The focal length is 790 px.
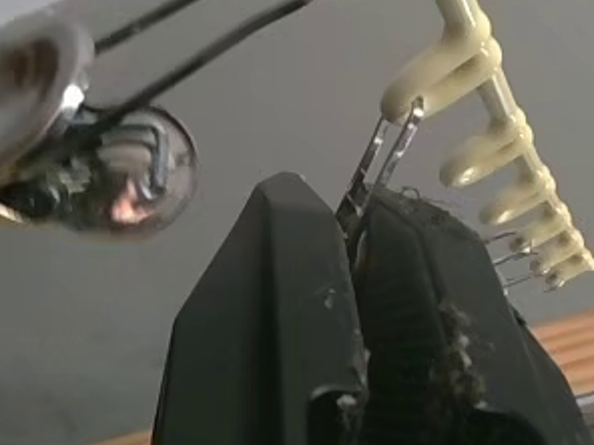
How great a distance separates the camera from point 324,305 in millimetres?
70

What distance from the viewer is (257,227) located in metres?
0.081

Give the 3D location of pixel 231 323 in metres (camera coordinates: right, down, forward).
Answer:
(-0.006, 0.009, 0.072)

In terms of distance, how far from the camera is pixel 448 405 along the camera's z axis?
0.217 feet

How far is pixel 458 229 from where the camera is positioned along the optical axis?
0.086 m

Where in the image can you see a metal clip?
(378, 157)

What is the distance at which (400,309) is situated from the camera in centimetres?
7.7

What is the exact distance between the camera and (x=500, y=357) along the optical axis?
69 mm

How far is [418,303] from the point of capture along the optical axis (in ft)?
0.245

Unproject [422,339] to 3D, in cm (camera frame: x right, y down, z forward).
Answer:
(1.1, 1.0, 7.2)

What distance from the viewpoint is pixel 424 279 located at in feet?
0.249
